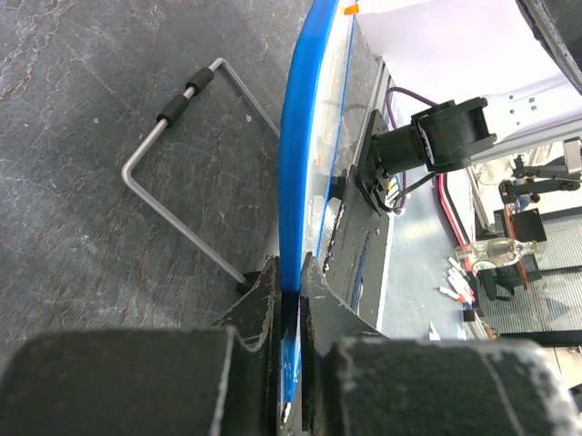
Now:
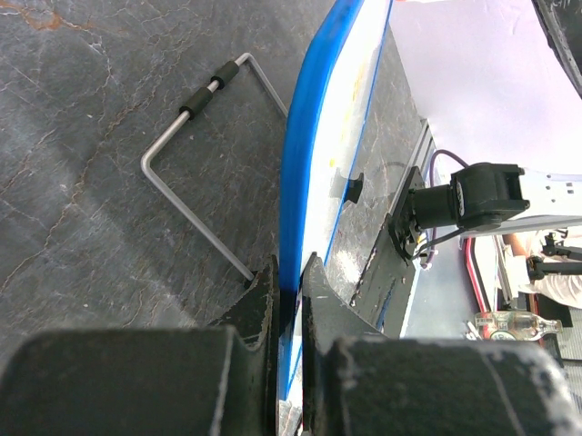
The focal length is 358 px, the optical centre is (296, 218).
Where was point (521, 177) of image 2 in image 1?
[485, 109]
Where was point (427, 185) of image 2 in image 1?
[390, 127]
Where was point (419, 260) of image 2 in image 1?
[392, 206]
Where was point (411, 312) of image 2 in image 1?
[390, 261]
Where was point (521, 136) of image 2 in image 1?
[480, 60]
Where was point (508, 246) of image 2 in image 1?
[481, 174]
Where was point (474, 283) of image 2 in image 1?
[450, 218]
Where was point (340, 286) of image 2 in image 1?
hidden
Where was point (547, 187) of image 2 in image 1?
[511, 111]
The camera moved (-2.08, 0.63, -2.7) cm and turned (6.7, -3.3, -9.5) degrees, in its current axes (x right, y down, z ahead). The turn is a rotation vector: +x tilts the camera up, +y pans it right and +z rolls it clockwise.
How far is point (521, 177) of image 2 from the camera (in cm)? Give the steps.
Match in image 1: (485, 109)
Lens distortion: small
Without the rotation = (485, 109) rotated by (-6.7, 3.3, 9.5) degrees = (520, 185)
Shift in y = 185 - 177 = 8 px, too small to triangulate
Depth: about 46.2 cm
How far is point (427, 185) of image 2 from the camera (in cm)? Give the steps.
Match in image 1: (390, 127)
Lens distortion: small
Without the rotation = (390, 127) rotated by (-6.7, 3.3, 9.5) degrees = (421, 187)
Shift in x = 421 - 427 = -6 px, too small to triangulate
Depth: about 69.5 cm
